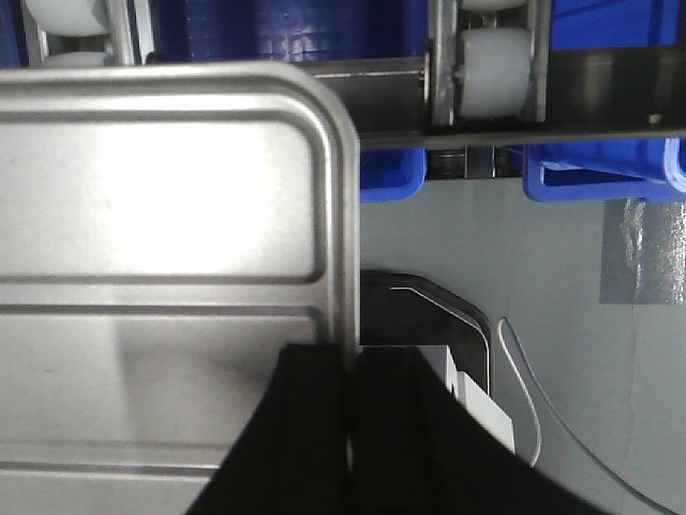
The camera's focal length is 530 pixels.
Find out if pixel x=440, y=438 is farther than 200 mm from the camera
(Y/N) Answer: N.
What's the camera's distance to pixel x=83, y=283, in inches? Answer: Somewhere near 5.1 in.
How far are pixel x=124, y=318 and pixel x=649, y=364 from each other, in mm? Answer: I get 1121 mm.
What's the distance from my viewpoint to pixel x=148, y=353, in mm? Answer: I'd say 132 mm.
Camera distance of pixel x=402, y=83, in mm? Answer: 181 mm.
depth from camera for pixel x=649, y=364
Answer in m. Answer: Roughly 1.021 m.
